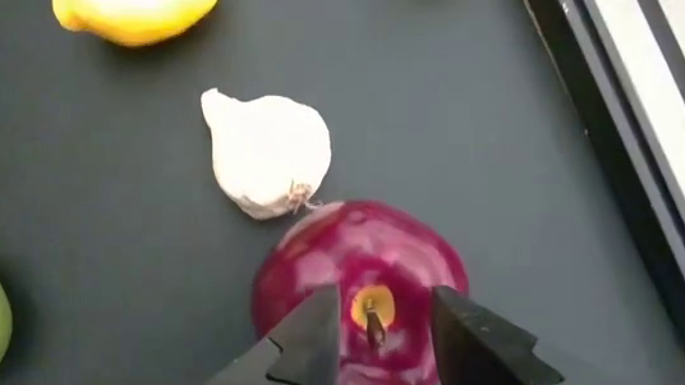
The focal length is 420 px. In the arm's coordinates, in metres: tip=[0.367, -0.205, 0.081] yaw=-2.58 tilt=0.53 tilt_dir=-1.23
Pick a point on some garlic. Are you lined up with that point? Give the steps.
Garlic: at (271, 133)
Spot straight below the gripper: (383, 303)
Gap right in the image ≈ -0.035 m
Gap up in the image ≈ 0.062 m
Image right, in the arm's axes = (cos(yaw), sin(yaw)) = (cos(-2.58), sin(-2.58)) = (-0.846, -0.533)
Image up, in the arm's axes = (-sin(yaw), cos(yaw)) = (0.533, -0.846)
Move = gap right × image right + gap up × image up = -0.035 × (-0.846, -0.533) + 0.062 × (0.533, -0.846) = (0.063, -0.034) m
New position = tip + move = (0.367, -0.205) + (0.063, -0.034) = (0.430, -0.239) m
Length of the move = √(0.063² + (-0.034)²) = 0.072 m
Lined up (within 0.02 m)? 0.072 ≥ 0.02, so no
